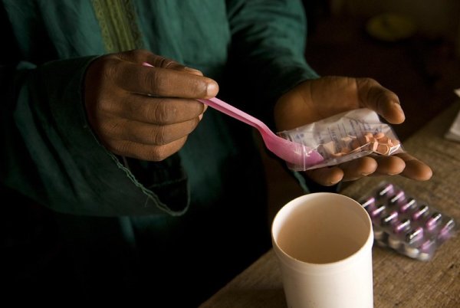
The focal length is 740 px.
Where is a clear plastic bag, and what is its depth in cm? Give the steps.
Location: (345, 139)
Edges: (277, 134), (394, 134)
Size in pixels = 394 - 277 = 117 px
Actual size ≈ 8.4 cm
Depth = focal length × actual size / size in pixels = 740 × 8.4 / 117 = 53.1 cm
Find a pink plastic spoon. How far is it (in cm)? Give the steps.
Location: (268, 135)
Edges: (144, 62), (316, 163)
Size in pixels = √((316 - 144)² + (163 - 62)²) = 199 px
Actual size ≈ 14.2 cm
Depth = focal length × actual size / size in pixels = 740 × 14.2 / 199 = 52.8 cm
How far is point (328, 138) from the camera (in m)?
0.534
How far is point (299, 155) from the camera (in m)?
0.524
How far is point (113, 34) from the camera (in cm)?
57.3
